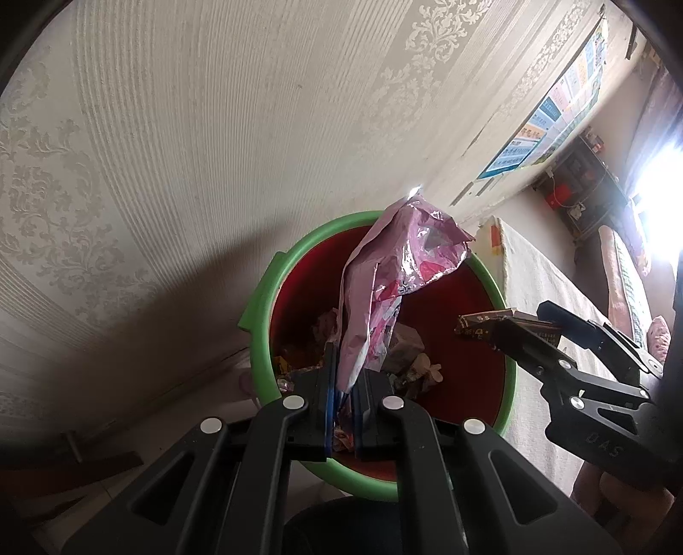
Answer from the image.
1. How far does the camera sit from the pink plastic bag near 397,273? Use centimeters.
around 10.6 cm
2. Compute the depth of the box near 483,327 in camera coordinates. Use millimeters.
around 143 mm
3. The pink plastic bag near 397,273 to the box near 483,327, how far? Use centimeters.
around 7.9 cm
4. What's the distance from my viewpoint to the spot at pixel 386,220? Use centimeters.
around 12.2 cm
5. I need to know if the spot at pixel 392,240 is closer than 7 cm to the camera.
no
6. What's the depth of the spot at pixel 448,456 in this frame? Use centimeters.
around 6.1 cm
